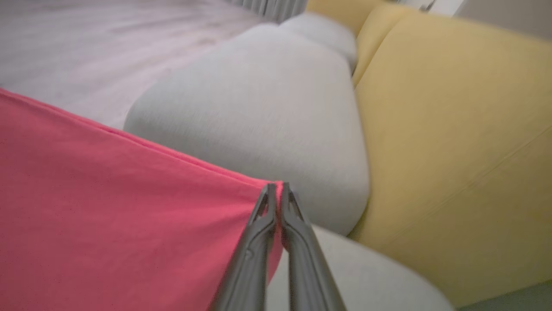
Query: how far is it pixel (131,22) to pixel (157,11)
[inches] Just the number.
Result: 18.1
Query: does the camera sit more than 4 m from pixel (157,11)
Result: no
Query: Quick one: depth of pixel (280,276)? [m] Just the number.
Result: 0.240
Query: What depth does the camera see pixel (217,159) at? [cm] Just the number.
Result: 41.8
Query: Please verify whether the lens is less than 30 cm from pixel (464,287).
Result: no
